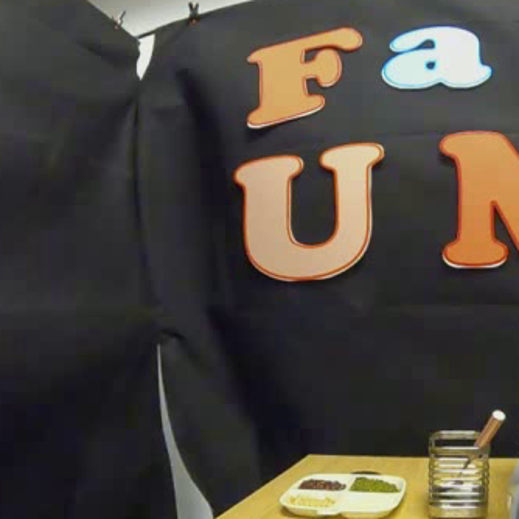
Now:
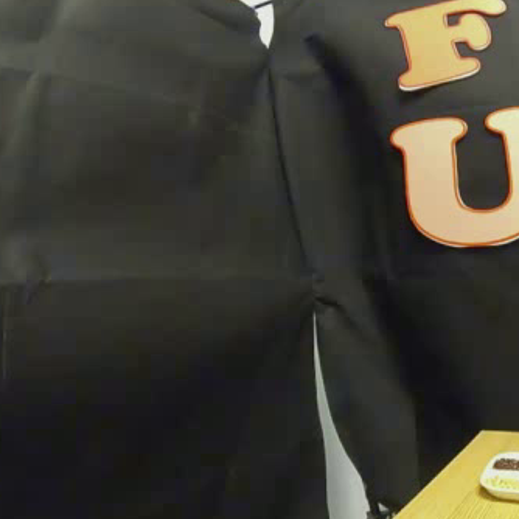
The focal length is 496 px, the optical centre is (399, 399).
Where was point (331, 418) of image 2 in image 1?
[176, 444]
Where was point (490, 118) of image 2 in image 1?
[324, 156]
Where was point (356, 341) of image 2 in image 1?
[198, 370]
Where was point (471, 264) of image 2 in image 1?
[301, 297]
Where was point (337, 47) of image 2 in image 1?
[203, 81]
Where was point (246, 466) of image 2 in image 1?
[92, 489]
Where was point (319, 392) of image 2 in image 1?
[164, 419]
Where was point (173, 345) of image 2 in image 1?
[21, 375]
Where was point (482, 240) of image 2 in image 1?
[309, 274]
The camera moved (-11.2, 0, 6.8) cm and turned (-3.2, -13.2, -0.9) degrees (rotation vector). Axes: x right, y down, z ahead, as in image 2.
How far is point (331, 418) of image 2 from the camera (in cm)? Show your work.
Match in image 1: (176, 444)
Lens distortion: too large to triangulate
Estimated depth: about 112.9 cm
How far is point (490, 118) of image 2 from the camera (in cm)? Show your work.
Match in image 1: (324, 156)
Lens distortion: too large to triangulate
Estimated depth: about 81.0 cm
